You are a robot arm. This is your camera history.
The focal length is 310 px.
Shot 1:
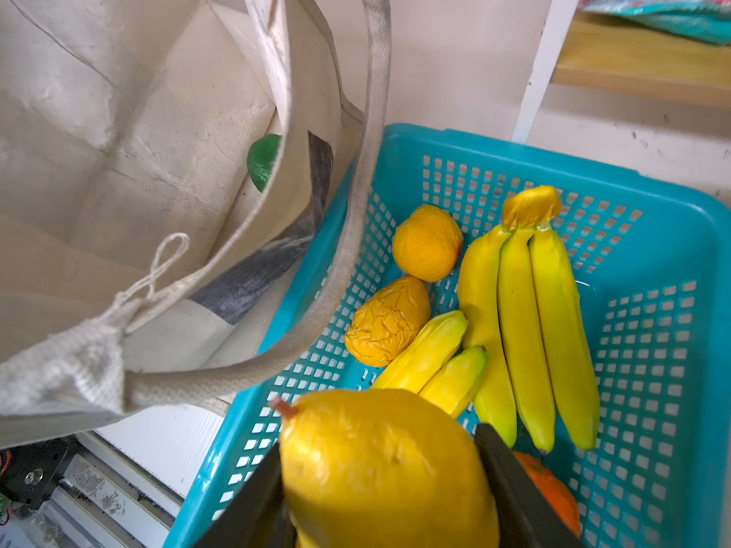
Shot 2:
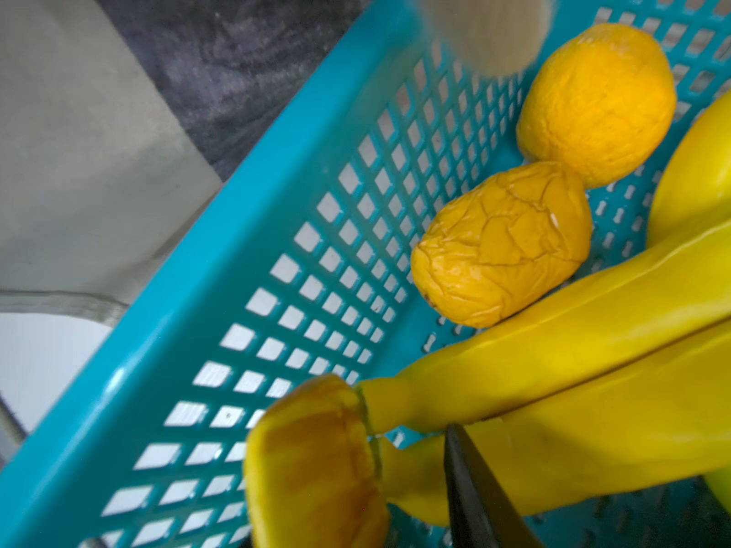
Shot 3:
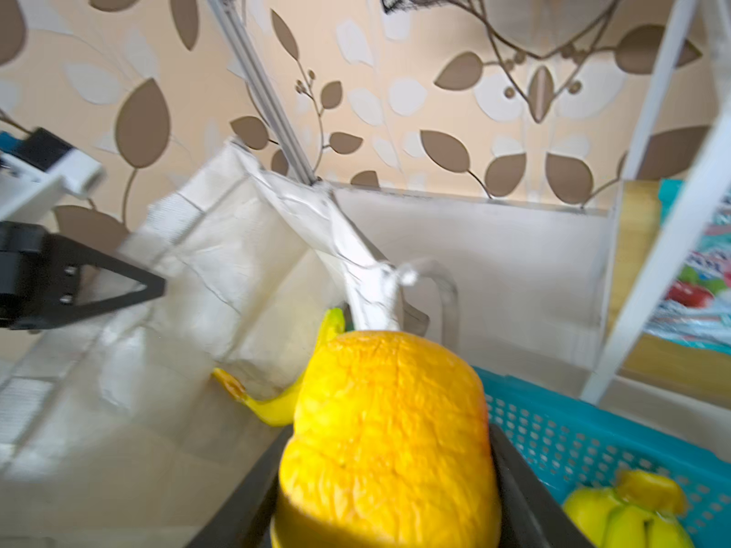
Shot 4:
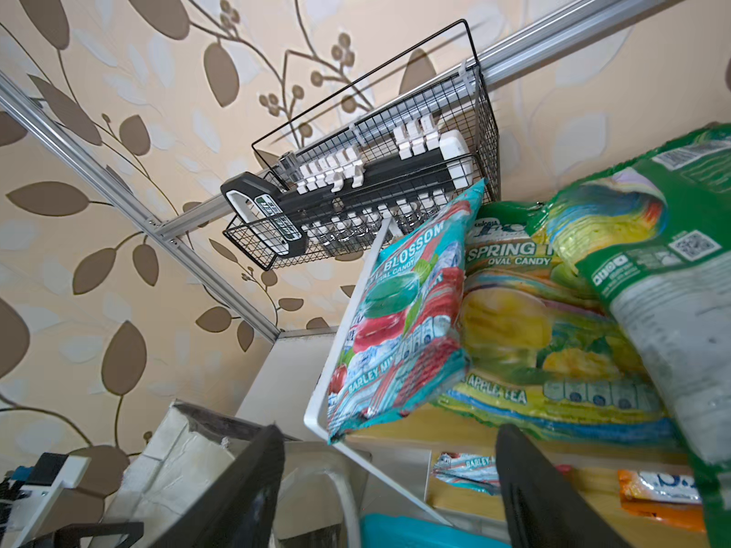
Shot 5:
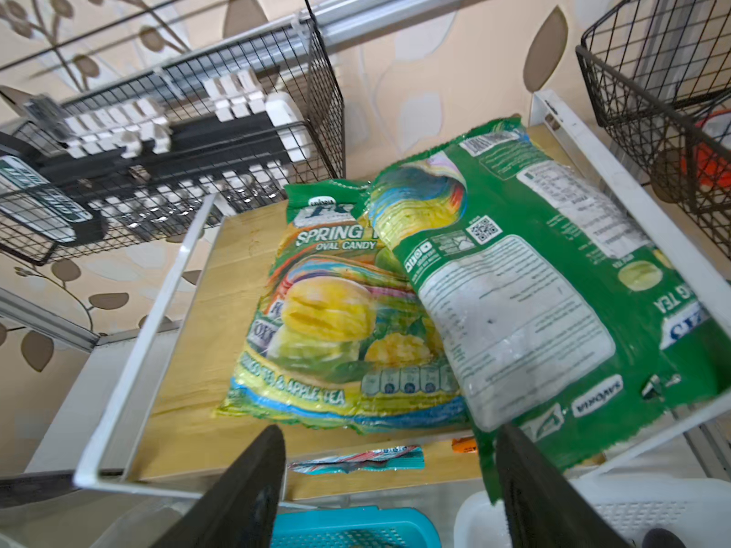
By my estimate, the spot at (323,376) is 141 mm from the camera.
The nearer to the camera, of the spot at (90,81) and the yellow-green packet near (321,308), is the yellow-green packet near (321,308).
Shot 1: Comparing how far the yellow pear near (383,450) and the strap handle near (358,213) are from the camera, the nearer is the yellow pear.
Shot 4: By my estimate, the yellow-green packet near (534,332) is 152 mm from the camera.
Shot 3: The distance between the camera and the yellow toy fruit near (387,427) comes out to 68 mm.
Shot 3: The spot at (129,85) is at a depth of 565 mm.
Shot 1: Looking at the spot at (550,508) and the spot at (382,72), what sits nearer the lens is the spot at (550,508).
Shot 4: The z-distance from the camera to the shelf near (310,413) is 204 mm.
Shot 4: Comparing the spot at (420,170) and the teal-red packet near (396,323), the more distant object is the spot at (420,170).
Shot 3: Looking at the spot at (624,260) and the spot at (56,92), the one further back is the spot at (56,92).
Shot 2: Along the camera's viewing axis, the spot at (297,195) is 81 mm out.
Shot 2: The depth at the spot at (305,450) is 67 mm.
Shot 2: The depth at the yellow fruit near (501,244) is 111 mm.
